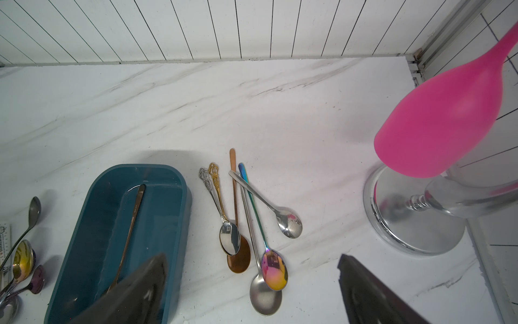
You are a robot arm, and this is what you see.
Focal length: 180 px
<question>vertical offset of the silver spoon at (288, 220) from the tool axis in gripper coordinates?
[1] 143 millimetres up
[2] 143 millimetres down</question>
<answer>[2] 143 millimetres down</answer>
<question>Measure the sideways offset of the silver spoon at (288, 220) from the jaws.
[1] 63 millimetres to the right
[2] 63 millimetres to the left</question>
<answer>[1] 63 millimetres to the right</answer>
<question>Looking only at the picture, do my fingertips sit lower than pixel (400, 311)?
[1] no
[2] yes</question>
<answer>[1] no</answer>
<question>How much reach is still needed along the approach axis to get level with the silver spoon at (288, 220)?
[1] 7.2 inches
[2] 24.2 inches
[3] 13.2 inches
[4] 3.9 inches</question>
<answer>[1] 7.2 inches</answer>
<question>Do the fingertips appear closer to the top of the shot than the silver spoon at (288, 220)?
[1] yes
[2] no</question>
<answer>[2] no</answer>
